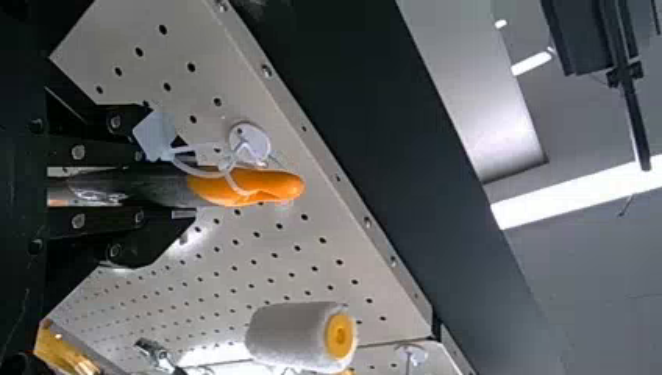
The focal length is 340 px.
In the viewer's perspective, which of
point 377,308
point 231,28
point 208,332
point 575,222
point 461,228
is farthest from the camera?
point 575,222

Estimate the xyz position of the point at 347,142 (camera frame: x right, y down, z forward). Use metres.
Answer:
(0.013, -0.036, 0.279)

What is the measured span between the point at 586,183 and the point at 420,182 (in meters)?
2.054

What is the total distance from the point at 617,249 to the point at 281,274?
6.861 ft

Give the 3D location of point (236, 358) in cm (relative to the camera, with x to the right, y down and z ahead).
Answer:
(-13.6, 24.7, 48.1)

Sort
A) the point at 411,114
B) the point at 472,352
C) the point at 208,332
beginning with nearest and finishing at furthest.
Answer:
the point at 411,114, the point at 472,352, the point at 208,332

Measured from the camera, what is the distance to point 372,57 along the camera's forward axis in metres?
0.235

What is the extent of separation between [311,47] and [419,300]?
0.842 ft

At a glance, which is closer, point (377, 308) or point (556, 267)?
point (377, 308)

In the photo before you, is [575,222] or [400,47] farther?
[575,222]

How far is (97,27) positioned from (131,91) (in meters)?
0.047

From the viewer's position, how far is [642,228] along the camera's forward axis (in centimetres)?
168.8

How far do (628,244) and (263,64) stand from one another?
2.191 metres

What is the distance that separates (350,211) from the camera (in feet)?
0.923

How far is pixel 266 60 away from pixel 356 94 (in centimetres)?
7.2

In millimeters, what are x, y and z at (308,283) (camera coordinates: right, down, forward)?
(-23, 99, 344)

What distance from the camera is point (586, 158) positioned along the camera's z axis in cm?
184.7

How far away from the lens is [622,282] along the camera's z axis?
5.785 ft

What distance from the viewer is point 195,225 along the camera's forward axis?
337 mm

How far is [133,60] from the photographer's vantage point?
247 millimetres

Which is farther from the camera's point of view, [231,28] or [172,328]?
[172,328]

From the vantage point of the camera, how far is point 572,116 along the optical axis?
1.798 metres

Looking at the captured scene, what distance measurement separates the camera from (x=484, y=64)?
179.7cm
